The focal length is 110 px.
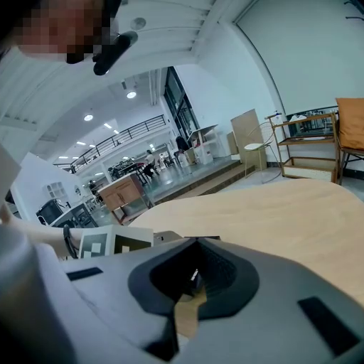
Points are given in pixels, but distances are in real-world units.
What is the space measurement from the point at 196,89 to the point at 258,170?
103.48 inches

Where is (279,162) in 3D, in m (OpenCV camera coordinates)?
(1.497, -0.309, 1.254)

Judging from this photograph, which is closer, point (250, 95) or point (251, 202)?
point (251, 202)

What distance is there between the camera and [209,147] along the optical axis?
7.879 ft

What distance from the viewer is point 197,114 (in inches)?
116.32

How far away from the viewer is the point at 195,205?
51.5cm

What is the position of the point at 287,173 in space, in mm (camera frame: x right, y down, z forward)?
(1307, -115, 968)

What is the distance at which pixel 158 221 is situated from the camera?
20.71 inches

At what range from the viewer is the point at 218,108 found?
2.060 meters

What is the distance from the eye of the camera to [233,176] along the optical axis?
1577 millimetres

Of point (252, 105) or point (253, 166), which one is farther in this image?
point (253, 166)

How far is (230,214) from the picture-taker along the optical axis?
0.334m

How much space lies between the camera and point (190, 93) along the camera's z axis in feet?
9.053

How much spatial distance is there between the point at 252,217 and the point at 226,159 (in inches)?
87.40

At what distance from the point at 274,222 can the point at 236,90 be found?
2.151 meters

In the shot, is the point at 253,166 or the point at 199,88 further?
the point at 199,88

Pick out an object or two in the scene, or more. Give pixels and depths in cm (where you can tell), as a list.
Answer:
- wooden shelf (308,145)
- table (286,214): 20.7 cm

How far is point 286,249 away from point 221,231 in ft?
0.592
